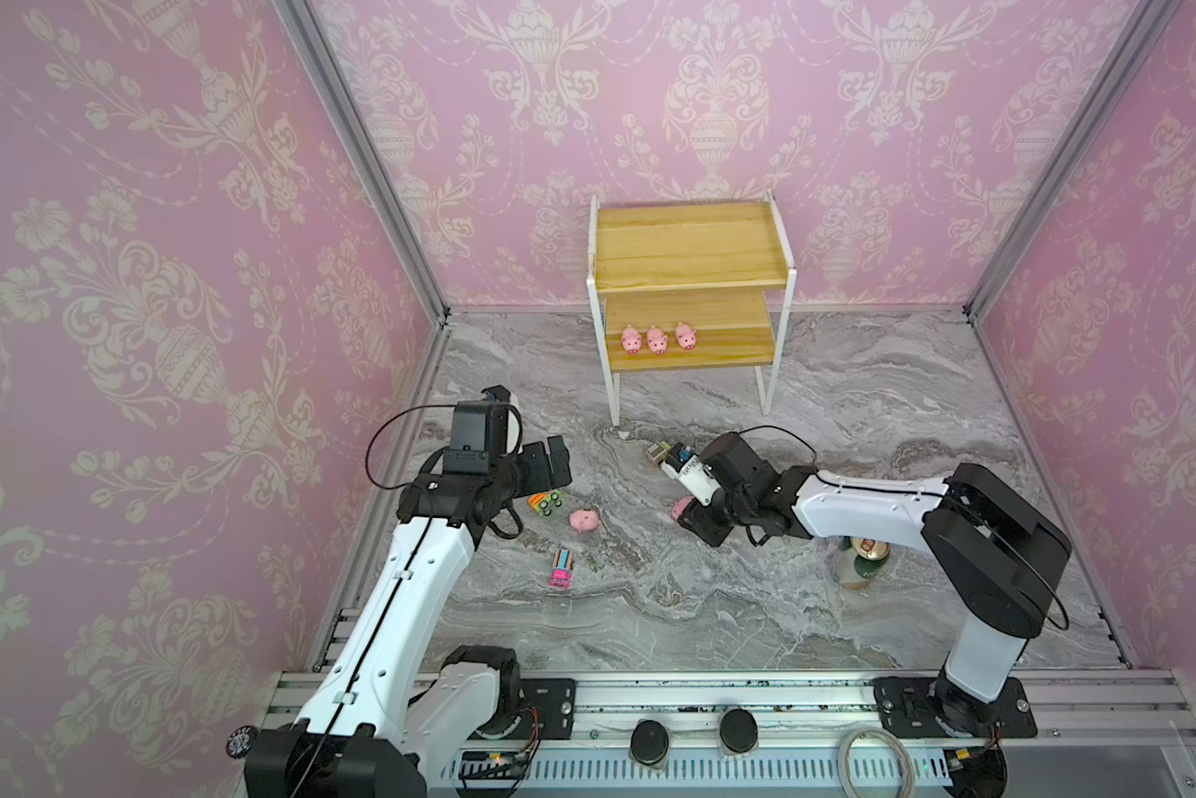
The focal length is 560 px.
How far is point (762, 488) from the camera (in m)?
0.721
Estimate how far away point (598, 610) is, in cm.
84.1
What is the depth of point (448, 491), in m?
0.552
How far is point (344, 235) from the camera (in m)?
0.943
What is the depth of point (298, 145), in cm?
82.0
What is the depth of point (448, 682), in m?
0.600
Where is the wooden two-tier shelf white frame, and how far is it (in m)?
(671, 286), 0.803 m
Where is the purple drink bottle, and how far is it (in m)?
(248, 746), 0.383 m
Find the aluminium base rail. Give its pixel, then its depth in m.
(652, 705), 0.769 m
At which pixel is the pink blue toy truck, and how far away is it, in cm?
(562, 562), 85.3 cm
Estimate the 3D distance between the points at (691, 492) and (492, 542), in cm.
35.1
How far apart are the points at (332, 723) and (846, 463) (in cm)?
81.5
